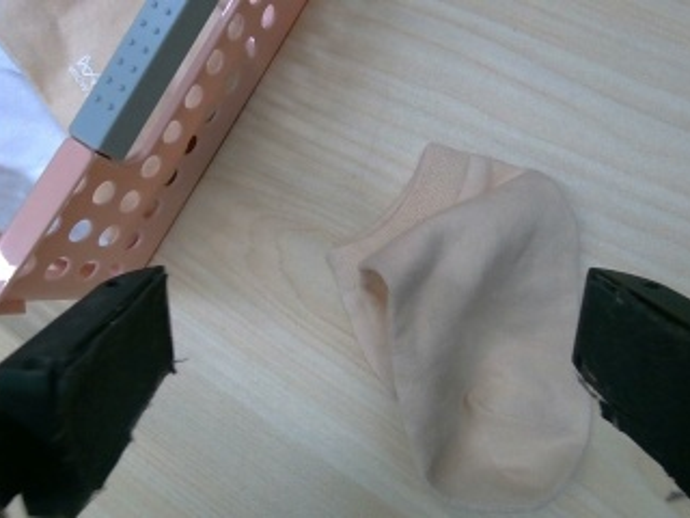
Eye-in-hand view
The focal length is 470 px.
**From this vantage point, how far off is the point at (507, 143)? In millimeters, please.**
189 mm.

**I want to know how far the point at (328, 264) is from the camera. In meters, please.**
0.195 m.

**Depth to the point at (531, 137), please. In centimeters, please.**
18.7 cm.

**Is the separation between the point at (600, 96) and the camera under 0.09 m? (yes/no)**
No.

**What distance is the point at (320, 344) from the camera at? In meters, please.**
0.192 m.

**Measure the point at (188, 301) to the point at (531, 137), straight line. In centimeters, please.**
15.8 cm.

